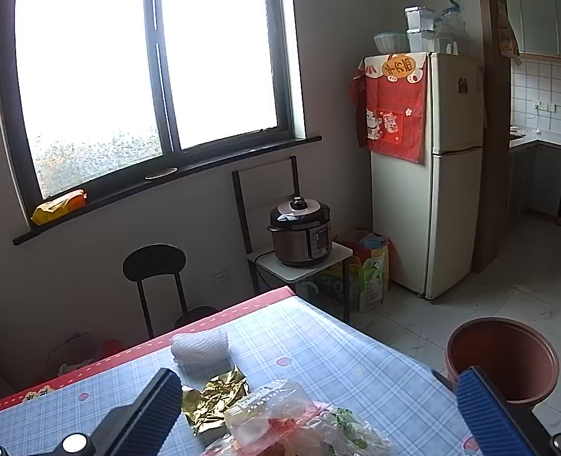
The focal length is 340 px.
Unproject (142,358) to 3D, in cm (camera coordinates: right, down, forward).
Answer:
(-31.2, 27.5, 67.6)

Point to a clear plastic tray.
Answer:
(270, 412)

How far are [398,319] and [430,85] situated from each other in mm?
1226

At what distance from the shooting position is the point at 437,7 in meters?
1.377

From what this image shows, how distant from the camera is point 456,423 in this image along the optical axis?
1.268ft

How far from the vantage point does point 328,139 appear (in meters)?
1.874

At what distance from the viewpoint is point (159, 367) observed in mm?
648

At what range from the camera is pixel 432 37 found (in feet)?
4.514

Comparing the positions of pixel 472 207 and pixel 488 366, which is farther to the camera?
pixel 472 207

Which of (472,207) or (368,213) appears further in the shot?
(368,213)

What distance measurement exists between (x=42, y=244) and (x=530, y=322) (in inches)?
95.22

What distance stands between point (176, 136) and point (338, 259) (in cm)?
95.8

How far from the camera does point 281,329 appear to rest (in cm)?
70.7

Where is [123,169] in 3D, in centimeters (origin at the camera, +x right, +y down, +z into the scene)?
(-70.6, -28.0, 141.8)

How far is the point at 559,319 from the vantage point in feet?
4.714

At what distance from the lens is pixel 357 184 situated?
2.072 meters

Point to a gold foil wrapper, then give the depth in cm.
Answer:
(214, 398), 53.4 cm

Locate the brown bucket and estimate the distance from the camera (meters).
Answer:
(504,359), 0.643 meters

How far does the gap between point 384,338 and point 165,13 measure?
194.2 centimetres

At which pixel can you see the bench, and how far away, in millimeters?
[365, 365], 555 millimeters

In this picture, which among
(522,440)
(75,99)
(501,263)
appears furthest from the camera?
(501,263)
